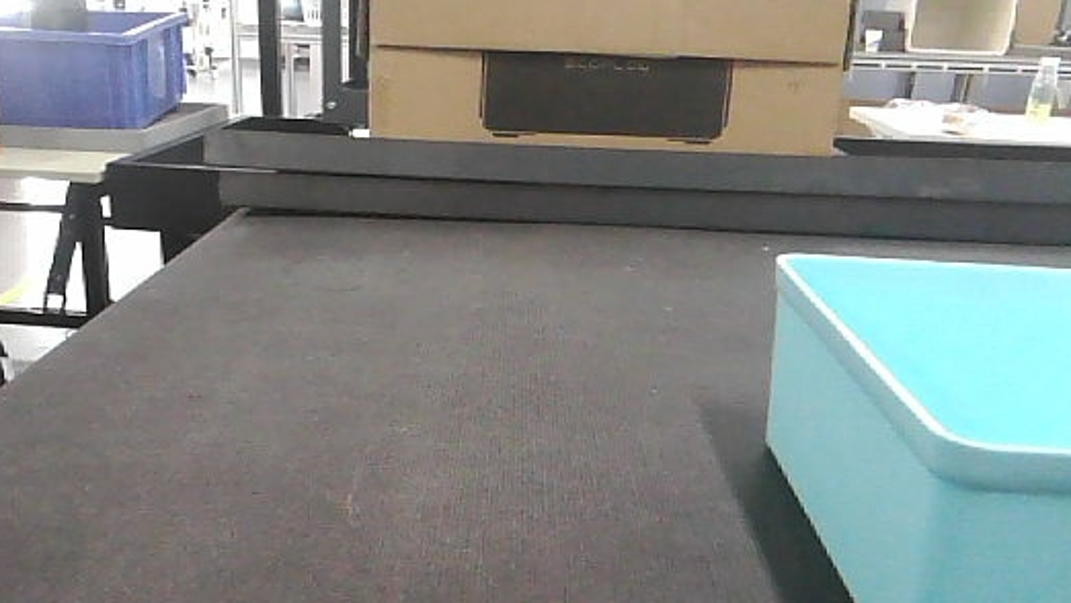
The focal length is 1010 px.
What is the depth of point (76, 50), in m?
1.568
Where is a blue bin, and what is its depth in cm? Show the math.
Location: (113, 74)
Edge pixels: (52, 31), (52, 126)
Size in pixels = 126 - 31 = 95 px
Real size ~ 13.9 cm
Distance = focal length * real size / size in pixels = 1010 * 13.9 / 95 = 147.8 cm
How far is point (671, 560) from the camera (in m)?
0.429
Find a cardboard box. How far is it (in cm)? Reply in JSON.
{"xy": [780, 109], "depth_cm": 100.3}
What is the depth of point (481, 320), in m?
0.733
